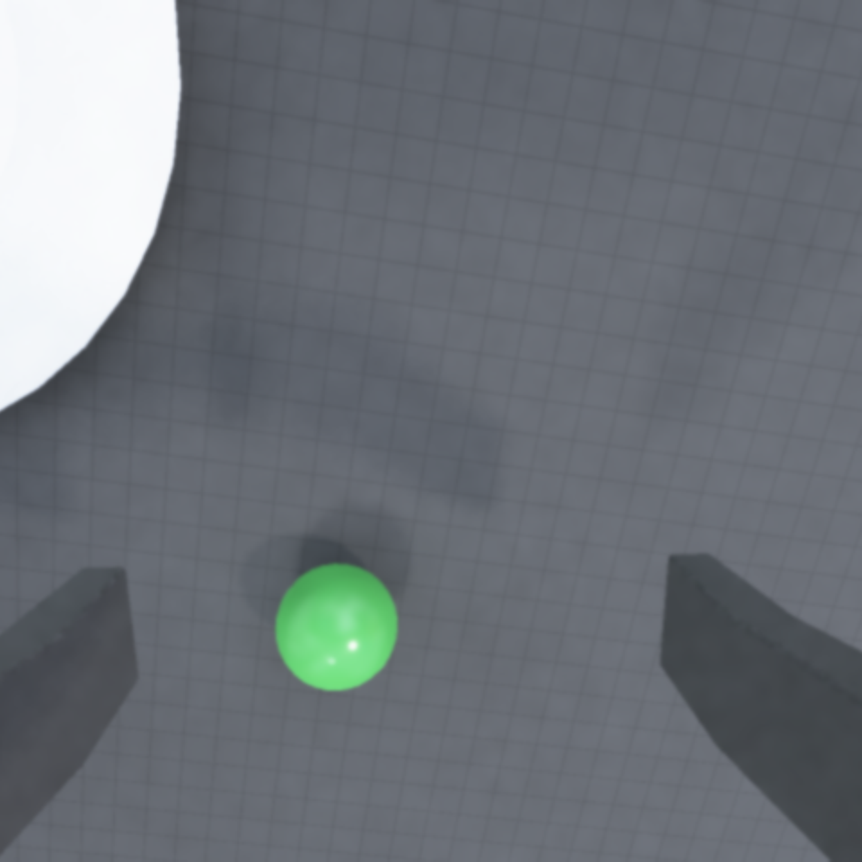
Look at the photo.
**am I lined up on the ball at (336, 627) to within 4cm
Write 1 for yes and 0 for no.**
1

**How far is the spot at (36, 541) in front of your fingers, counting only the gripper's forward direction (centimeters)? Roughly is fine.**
5cm

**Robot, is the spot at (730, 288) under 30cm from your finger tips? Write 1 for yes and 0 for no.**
1

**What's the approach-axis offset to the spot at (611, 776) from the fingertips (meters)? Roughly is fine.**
0.06m

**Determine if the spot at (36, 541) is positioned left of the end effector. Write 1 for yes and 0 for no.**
1

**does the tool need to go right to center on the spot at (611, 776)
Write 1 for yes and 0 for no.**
1

